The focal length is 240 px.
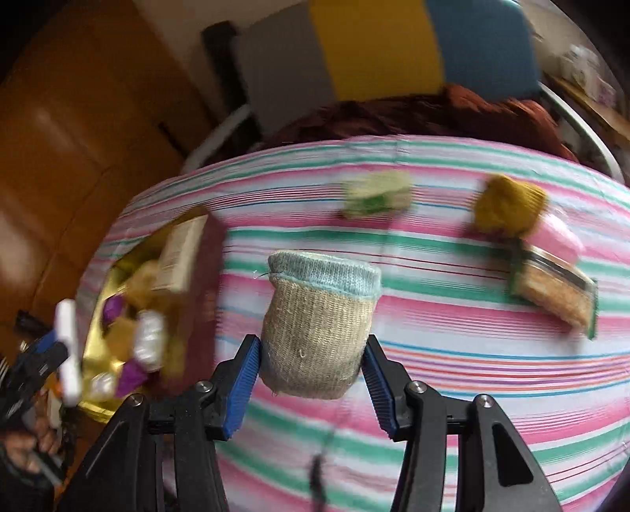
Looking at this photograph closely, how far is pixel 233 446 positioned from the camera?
6.42 inches

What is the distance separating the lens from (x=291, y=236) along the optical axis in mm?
270

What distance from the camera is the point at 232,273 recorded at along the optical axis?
0.275 metres

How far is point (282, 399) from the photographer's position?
177mm

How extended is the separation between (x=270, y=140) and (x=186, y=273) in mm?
575

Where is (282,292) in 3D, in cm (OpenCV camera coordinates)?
(-1.2, 0.8, 10.7)

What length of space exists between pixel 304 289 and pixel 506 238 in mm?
215

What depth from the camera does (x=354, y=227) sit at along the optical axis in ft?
0.805

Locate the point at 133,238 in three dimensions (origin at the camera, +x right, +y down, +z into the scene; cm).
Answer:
(-44.9, -9.2, 49.5)

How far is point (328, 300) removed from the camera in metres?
0.099

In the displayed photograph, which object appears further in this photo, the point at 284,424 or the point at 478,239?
the point at 478,239

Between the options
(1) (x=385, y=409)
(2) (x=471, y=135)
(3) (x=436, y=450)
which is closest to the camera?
(3) (x=436, y=450)

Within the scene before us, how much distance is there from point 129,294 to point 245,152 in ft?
2.930

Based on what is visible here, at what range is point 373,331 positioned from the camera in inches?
7.29

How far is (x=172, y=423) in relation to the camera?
6.1 centimetres

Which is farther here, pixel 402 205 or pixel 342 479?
pixel 402 205

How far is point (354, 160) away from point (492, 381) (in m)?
0.306
